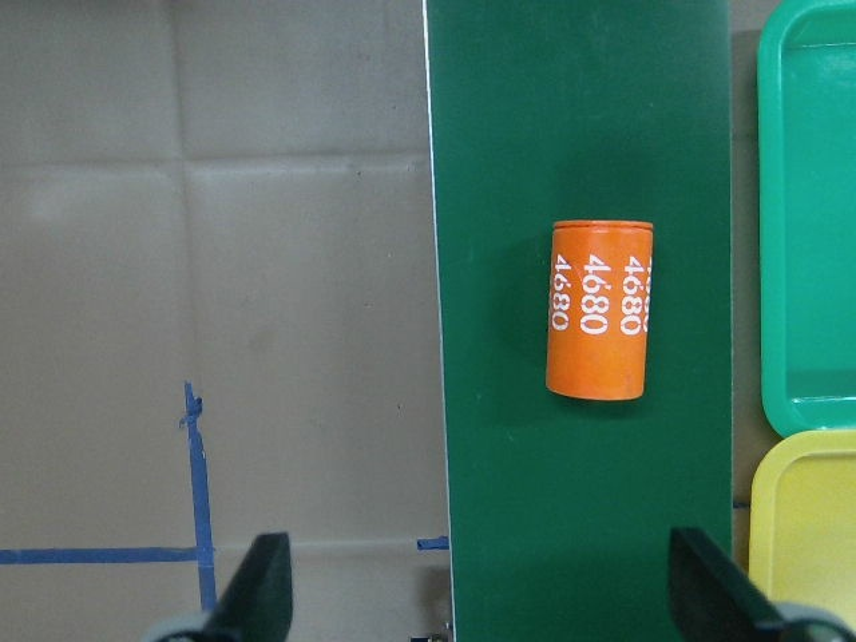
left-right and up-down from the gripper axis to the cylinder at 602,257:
7 cm right / 8 cm up
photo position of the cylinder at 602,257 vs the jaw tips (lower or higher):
higher
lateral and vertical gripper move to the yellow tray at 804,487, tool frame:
23 cm right / 7 cm down
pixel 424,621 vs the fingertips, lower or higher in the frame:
lower
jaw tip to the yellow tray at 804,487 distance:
33 cm
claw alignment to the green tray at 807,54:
21 cm right / 20 cm up
